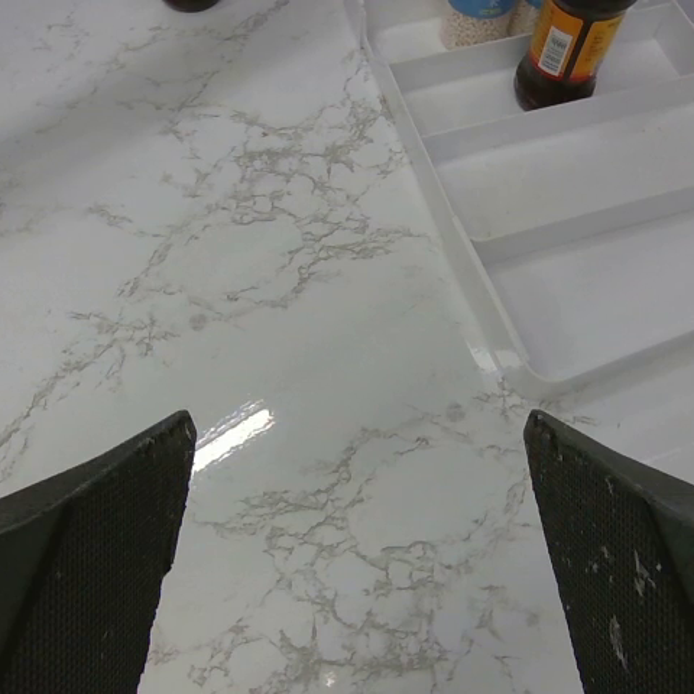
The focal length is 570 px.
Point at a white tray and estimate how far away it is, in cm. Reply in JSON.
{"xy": [629, 220], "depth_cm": 42.9}
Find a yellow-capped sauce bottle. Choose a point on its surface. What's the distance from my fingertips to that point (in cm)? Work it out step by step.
Where the fingertips would meet: at (357, 427), depth ~ 14.9 cm
Yellow-capped sauce bottle: at (574, 35), depth ~ 40.0 cm
Forward = object depth - fingertip depth = 40.0 - 14.9 = 25.1 cm
Right of the fingertips ~ 15.2 cm
Down from the fingertips ~ -24.4 cm
Distance = sqrt(forward**2 + right**2 + down**2) = sqrt(25.1**2 + 15.2**2 + (-24.4)**2) = 38.2 cm
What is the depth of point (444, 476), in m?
0.370
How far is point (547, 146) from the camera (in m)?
0.466
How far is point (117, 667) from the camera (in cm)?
10.3
